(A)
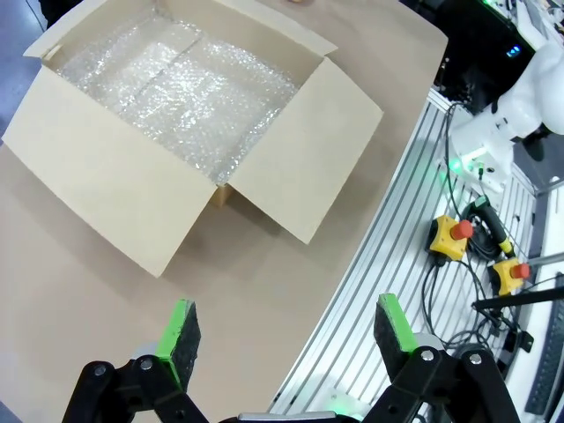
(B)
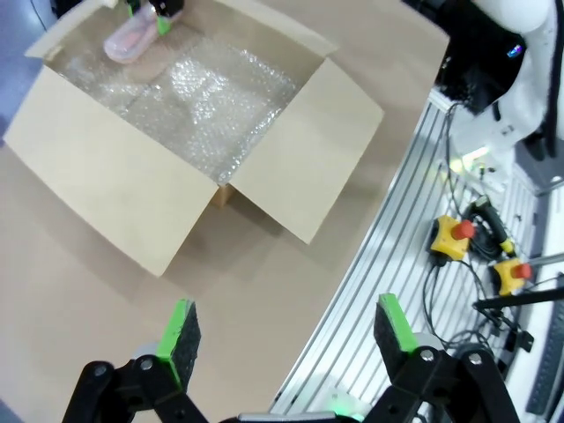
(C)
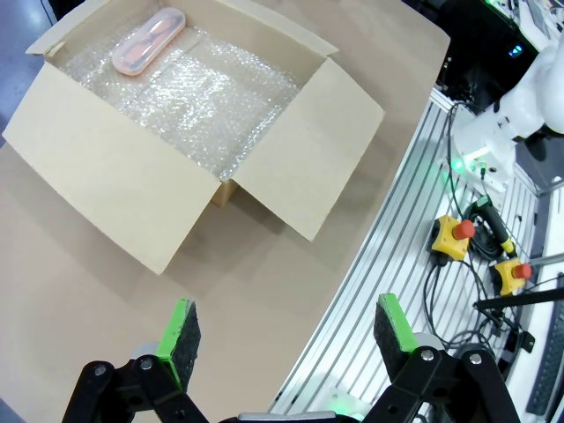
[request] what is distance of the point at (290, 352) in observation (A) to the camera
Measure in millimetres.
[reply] Somewhere near 415 mm.
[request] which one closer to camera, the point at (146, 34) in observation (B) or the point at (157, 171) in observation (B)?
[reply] the point at (157, 171) in observation (B)
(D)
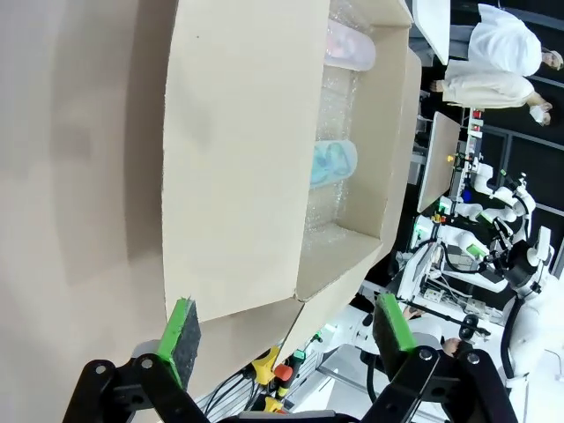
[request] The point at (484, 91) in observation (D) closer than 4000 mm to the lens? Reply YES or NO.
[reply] YES
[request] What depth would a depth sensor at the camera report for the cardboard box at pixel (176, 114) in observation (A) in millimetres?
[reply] About 463 mm.
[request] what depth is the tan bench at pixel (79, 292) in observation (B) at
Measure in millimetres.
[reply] Close to 375 mm.
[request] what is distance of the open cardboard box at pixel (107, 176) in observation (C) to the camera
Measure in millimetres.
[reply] 340 mm or so.
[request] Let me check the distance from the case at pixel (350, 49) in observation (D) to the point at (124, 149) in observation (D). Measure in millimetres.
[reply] Best guess: 332 mm.
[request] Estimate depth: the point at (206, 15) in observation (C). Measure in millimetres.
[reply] Its depth is about 473 mm.
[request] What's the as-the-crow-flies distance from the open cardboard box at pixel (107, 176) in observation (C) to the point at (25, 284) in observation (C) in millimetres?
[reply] I get 222 mm.
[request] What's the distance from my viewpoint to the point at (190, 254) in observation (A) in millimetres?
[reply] 421 mm from the camera.
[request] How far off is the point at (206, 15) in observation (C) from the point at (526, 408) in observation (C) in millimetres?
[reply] roughly 1170 mm
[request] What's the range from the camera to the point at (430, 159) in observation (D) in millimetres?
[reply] About 1719 mm.
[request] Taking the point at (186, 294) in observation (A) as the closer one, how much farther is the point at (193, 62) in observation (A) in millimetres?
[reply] The point at (193, 62) in observation (A) sits 86 mm further back.
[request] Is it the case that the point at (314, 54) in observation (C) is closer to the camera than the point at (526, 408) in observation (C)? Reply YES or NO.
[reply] YES
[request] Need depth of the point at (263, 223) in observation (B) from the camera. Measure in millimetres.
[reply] Looks like 455 mm.
